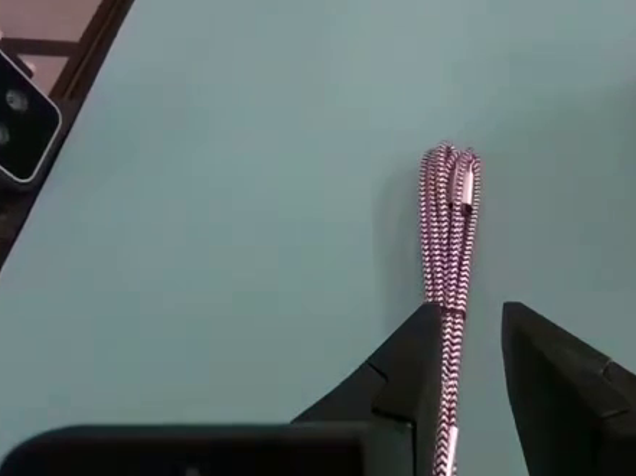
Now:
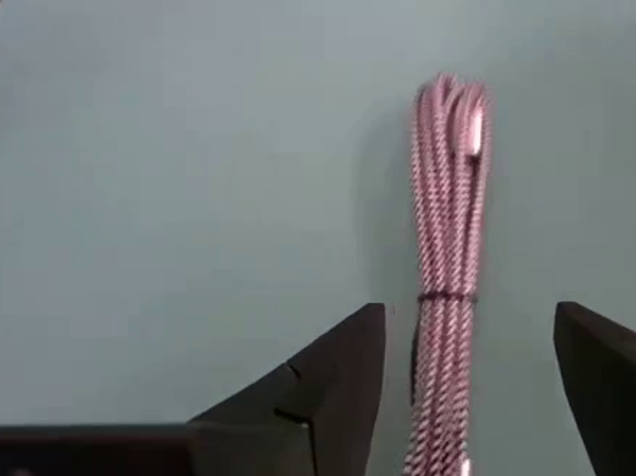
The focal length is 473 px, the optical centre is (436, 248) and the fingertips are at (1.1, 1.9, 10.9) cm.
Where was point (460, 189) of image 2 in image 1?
[456, 230]
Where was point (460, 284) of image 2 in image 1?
[455, 301]
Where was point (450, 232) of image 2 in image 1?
[447, 262]
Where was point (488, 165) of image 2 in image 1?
[477, 213]
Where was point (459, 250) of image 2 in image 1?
[454, 275]
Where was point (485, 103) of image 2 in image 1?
[476, 166]
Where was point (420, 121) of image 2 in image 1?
[426, 178]
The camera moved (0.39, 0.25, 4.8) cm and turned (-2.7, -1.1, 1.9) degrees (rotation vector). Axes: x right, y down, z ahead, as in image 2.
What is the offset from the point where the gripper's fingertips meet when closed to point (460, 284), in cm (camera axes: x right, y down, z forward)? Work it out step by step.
In image 1: (455, 301)
Lens distortion: small
With the camera's turn undone = (455, 301) rotated by (2.7, 1.1, -1.9) degrees = (465, 278)
Parallax in y = 278 - 284 = -6 px, too small to triangulate
Depth by eye ≈ 13.3 cm
Right of the camera = (x - centre x) · depth / focal length = (460 - 436) · 13.3 / 473 = 0.7 cm
Down from the camera = (y - centre y) · depth / focal length = (284 - 248) · 13.3 / 473 = 1.0 cm
From the fingertips = (right, down, depth) - fingertips = (0.7, 1.0, 13.3) - (1.1, 1.9, 10.9) = (-0.4, -0.9, 2.4) cm
Would closing now pinch that exact spot? no
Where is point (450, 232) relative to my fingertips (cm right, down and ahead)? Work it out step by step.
In image 1: (447, 262)
Lens distortion: small
With the camera's turn undone = (447, 262) rotated by (2.7, 1.1, -1.9) degrees = (456, 239)
Parallax in y = 239 - 232 = 7 px, too small to triangulate
Depth by eye ≈ 14.2 cm
Right of the camera = (x - centre x) · depth / focal length = (450 - 436) · 14.2 / 473 = 0.4 cm
Down from the camera = (y - centre y) · depth / focal length = (232 - 248) · 14.2 / 473 = -0.5 cm
From the fingertips = (right, down, depth) - fingertips = (0.4, -0.5, 14.2) - (1.1, 1.9, 10.9) = (-0.7, -2.4, 3.3) cm
Would closing now pinch that exact spot? no
